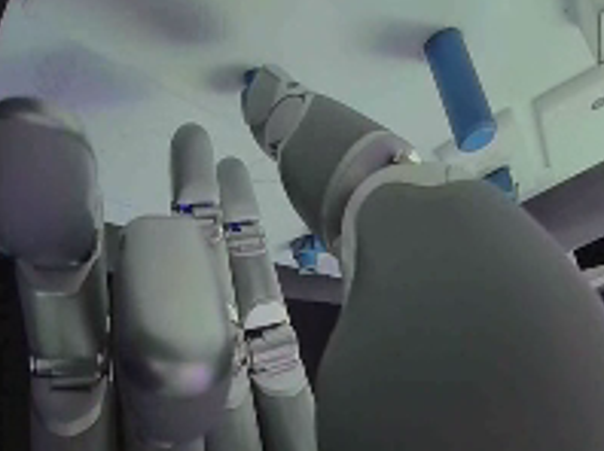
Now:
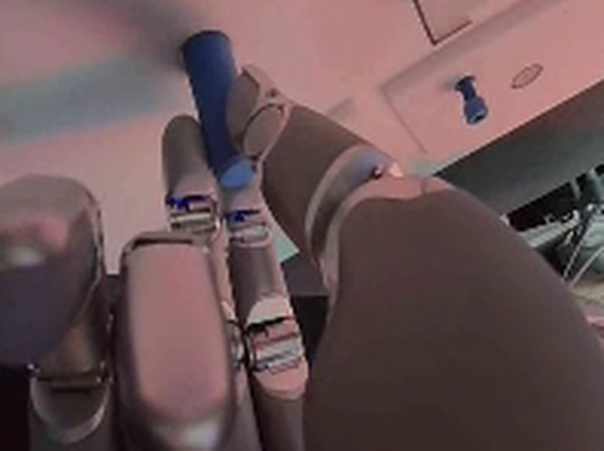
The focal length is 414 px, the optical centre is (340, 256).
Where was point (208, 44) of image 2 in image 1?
[446, 38]
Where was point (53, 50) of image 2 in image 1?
[316, 15]
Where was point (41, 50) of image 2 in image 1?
[306, 13]
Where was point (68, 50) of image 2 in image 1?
[327, 19]
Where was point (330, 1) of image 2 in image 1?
[525, 20]
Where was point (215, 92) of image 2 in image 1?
[460, 77]
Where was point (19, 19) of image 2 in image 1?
out of view
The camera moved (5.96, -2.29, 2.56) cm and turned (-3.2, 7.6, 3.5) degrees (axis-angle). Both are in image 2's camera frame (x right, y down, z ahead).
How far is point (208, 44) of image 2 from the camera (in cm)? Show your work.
Match in image 1: (446, 38)
Lens distortion: too large to triangulate
Depth ≈ 12.2 cm
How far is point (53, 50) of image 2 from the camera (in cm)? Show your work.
Match in image 1: (316, 15)
Lens distortion: too large to triangulate
Depth ≈ 10.6 cm
